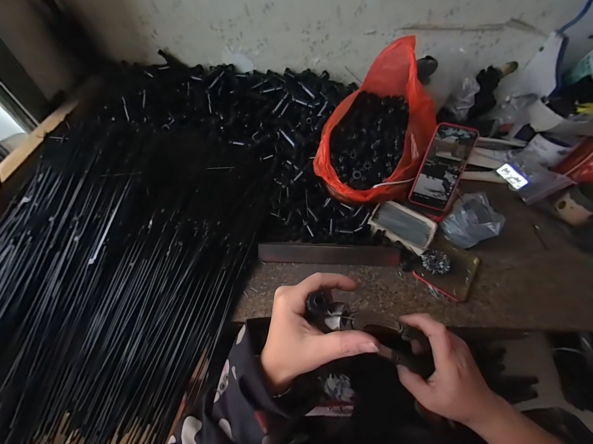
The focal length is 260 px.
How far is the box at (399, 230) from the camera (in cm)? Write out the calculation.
Edge pixels: (373, 210), (431, 241)
Actual size ≈ 14.3 cm
Size in pixels = √((431 - 373)² + (241 - 210)²) = 66 px
Distance from the camera = focal length × actual size / size in pixels = 260 × 14.3 / 66 = 56.3 cm
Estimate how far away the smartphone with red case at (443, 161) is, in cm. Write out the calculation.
Edge pixels: (460, 125), (425, 207)
Actual size ≈ 17.8 cm
Size in pixels = √((460 - 425)² + (207 - 125)²) = 89 px
Distance from the camera = focal length × actual size / size in pixels = 260 × 17.8 / 89 = 52.0 cm
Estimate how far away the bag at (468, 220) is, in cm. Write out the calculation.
Edge pixels: (445, 237), (489, 202)
Actual size ≈ 12.2 cm
Size in pixels = √((489 - 445)² + (237 - 202)²) = 56 px
Distance from the camera = focal length × actual size / size in pixels = 260 × 12.2 / 56 = 56.6 cm
